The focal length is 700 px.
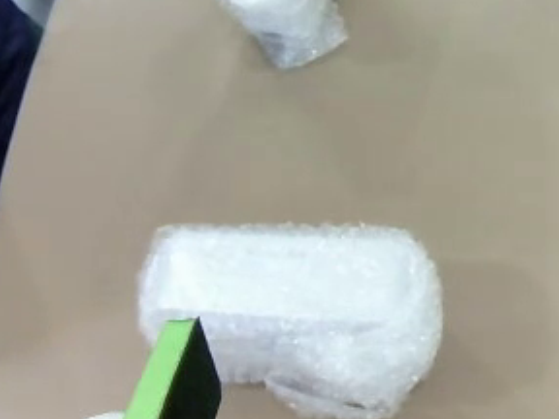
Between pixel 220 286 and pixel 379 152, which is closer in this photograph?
pixel 220 286

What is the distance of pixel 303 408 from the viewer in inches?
14.36

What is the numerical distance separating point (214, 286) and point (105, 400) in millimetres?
134

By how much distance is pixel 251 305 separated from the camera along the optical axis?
342 millimetres

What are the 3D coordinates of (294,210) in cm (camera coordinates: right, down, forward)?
(0.9, 0.1, 44.7)

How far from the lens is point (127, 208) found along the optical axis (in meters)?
0.473

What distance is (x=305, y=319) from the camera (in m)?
0.333

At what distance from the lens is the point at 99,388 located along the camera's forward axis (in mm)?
427

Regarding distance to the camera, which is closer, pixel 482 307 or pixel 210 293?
pixel 210 293

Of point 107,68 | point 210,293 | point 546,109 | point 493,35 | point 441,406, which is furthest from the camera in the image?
point 107,68

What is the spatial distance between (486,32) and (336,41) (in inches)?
4.19

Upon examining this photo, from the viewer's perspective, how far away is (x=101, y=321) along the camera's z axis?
445 millimetres

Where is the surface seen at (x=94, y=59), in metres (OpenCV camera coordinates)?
(-0.147, -0.113, 0.530)

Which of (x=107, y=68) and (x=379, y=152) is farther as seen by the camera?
(x=107, y=68)

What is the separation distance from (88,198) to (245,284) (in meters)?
0.183

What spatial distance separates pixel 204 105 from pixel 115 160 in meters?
0.074

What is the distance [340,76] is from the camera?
0.479 metres

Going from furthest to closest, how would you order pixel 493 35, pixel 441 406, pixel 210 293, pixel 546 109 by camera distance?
1. pixel 493 35
2. pixel 546 109
3. pixel 441 406
4. pixel 210 293

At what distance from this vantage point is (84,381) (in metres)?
0.431

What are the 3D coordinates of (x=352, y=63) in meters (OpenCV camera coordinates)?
(0.050, -0.102, 0.482)

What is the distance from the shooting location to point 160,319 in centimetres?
35.5

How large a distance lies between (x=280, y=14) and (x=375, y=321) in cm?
21.5

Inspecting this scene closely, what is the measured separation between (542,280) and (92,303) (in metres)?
0.282
